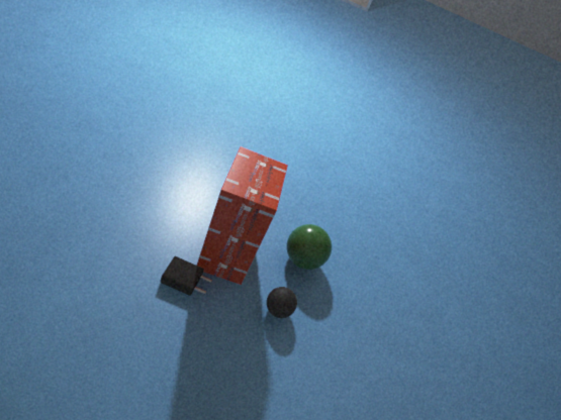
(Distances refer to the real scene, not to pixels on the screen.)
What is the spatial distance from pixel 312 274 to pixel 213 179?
0.755 ft

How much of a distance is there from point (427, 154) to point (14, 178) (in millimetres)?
887

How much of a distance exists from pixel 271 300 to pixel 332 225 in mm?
228

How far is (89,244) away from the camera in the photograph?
47.2 centimetres

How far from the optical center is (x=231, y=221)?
432 mm

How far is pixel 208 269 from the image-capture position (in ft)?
1.624

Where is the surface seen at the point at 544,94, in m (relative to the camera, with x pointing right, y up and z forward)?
(1.400, 0.614, 2.006)

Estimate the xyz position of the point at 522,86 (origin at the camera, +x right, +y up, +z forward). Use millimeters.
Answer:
(1249, 640, 1956)

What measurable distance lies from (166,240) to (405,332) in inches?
14.40

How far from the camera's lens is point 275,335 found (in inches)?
18.58

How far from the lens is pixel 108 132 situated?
0.628 m

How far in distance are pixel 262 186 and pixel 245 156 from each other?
0.169 ft

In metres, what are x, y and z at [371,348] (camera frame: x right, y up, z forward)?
(0.122, -0.188, 0.507)

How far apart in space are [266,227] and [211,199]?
0.199 meters

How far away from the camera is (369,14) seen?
1890mm

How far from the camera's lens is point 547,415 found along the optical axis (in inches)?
20.85

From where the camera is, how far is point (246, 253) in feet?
1.524

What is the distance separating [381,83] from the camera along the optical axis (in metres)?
1.252
